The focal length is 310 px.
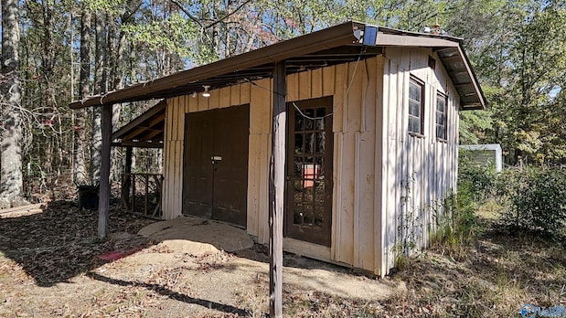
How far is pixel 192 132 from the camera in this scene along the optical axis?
6183mm

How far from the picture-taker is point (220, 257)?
429cm

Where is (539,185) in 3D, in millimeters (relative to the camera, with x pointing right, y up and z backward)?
(4521, -460, -5434)

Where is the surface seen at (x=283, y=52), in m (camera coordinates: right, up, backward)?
(0.00, 0.89, -2.60)

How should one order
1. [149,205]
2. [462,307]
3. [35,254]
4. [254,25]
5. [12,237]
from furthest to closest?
[254,25], [149,205], [12,237], [35,254], [462,307]

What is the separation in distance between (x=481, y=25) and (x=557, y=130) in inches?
196

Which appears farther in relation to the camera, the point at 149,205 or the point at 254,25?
the point at 254,25

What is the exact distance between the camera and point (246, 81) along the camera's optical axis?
199 inches

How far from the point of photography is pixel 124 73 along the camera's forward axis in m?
10.9

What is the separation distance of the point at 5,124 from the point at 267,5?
7.31m

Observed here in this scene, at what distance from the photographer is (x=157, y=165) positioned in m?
14.4

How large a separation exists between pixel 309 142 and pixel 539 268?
3469 millimetres

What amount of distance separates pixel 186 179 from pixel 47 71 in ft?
27.2

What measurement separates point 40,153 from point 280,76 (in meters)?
11.8

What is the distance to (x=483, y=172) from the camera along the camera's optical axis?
865cm

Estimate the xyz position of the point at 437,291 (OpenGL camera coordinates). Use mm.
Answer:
(1651, -1411, -3292)

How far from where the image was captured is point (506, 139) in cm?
1278

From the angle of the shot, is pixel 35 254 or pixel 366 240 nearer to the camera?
pixel 366 240

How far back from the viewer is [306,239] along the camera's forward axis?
423 centimetres

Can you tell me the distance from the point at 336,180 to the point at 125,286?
2.72m

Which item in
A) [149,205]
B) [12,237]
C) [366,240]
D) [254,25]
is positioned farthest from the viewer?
[254,25]

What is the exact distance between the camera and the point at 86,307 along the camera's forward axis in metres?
2.91
